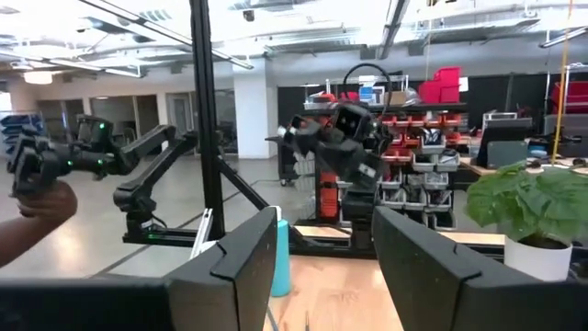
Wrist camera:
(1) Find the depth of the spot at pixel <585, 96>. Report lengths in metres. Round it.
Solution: It's about 3.28 metres away.
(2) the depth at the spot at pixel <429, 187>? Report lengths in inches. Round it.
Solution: Its depth is about 85 inches.
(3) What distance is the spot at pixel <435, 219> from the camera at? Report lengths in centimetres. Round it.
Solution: Approximately 219 centimetres.
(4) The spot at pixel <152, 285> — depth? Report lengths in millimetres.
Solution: Around 34 millimetres.
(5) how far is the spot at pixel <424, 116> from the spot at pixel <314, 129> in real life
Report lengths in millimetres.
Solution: The distance is about 1857 millimetres.
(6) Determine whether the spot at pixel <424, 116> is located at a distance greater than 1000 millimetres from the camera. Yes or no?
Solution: Yes
